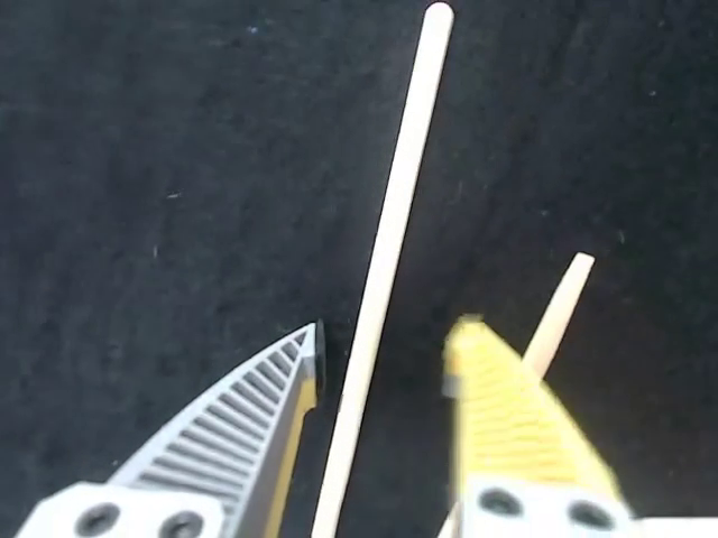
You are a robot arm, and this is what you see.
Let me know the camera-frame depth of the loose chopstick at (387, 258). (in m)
The loose chopstick at (387, 258) sits about 0.125 metres away.

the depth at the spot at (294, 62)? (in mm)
117 millimetres.

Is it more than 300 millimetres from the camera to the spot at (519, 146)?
No.

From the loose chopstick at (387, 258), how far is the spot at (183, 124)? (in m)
About 0.058 metres.

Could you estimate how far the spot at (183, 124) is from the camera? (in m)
Depth: 0.120 metres.

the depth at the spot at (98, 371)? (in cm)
Its depth is about 13.3 centimetres.

